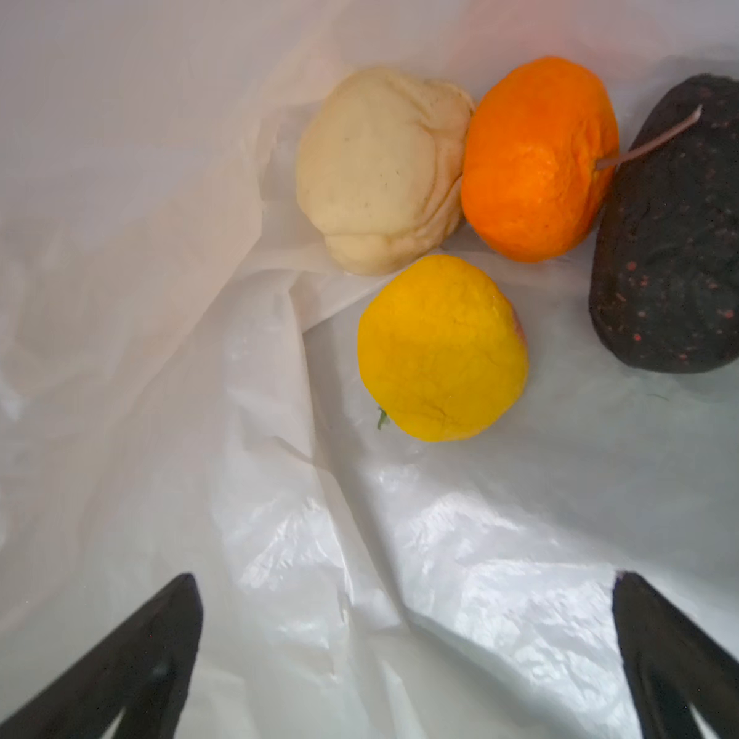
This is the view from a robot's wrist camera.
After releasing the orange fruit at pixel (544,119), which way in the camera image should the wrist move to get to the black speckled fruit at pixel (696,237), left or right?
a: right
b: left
a
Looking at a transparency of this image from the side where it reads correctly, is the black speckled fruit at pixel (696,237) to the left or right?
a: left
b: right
b
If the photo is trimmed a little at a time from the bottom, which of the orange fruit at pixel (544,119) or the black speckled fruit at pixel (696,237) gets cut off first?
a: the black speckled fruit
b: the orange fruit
a
